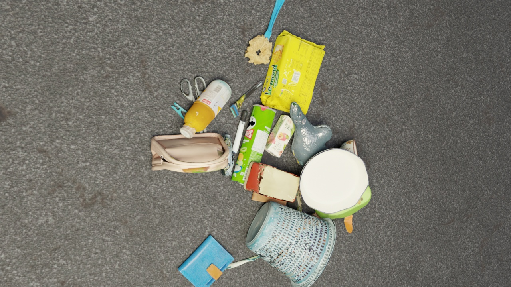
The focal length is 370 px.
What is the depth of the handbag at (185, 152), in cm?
91.6
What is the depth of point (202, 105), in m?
0.950
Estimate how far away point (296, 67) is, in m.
1.081
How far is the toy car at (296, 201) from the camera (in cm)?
115.1
